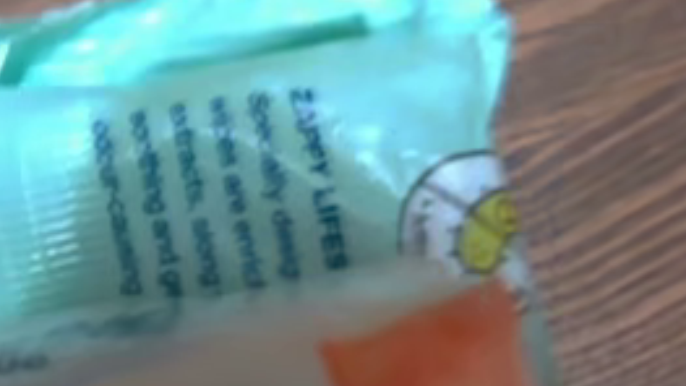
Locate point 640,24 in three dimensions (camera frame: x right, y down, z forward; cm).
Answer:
(6.0, -3.4, 18.7)

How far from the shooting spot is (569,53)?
0.604 feet

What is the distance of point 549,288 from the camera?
0.582 ft

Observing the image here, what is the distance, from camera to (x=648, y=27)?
187 millimetres

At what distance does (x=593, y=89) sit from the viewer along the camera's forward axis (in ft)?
0.603

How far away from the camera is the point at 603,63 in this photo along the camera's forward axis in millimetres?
185

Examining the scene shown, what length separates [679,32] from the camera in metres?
0.188

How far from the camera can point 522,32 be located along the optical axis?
0.183 m

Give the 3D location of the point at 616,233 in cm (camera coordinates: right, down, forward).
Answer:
(5.5, 0.9, 18.1)

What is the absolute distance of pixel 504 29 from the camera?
0.183 meters

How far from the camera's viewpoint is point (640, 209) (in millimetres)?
182
